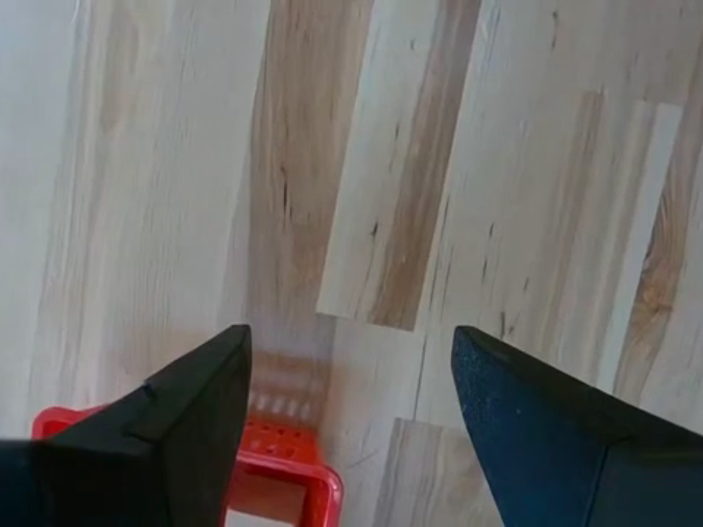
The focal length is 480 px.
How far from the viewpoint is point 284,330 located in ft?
0.706

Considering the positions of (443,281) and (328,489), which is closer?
(328,489)

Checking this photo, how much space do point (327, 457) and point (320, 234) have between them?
103 millimetres

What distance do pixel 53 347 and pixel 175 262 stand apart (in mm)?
75

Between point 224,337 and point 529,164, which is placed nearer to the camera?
point 224,337

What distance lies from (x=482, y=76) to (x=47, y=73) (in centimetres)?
19.7

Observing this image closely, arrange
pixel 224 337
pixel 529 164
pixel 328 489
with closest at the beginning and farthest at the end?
pixel 224 337 < pixel 328 489 < pixel 529 164

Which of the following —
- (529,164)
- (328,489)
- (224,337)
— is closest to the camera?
(224,337)

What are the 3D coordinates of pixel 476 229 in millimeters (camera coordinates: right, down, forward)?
(54, -15, 210)

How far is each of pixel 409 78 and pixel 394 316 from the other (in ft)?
0.341

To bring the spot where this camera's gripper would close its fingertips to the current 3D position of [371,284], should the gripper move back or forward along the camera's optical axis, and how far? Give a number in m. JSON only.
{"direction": "forward", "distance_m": 0.103}

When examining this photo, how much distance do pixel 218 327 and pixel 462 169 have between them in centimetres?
13.0

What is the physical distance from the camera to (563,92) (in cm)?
20.5

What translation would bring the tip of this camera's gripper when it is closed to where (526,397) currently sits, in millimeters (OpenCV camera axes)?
(27, 2, -31)

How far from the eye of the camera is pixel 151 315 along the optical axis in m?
0.216

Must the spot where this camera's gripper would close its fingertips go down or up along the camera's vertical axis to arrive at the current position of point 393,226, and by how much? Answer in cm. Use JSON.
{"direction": "up", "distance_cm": 3.6}

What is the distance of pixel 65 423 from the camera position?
0.161m

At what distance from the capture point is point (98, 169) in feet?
0.698

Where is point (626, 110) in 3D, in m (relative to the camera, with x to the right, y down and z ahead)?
(0.114, -0.064, 0.205)

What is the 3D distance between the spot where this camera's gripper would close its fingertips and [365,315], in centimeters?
10.4

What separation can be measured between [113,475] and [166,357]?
184 millimetres

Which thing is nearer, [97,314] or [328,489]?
[328,489]

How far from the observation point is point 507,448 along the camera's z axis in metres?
0.086

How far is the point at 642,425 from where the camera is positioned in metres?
0.067

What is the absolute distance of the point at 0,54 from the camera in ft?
0.690

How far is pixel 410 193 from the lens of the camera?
21.0cm

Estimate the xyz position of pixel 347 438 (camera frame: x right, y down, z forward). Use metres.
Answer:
(-0.002, 0.080, 0.217)
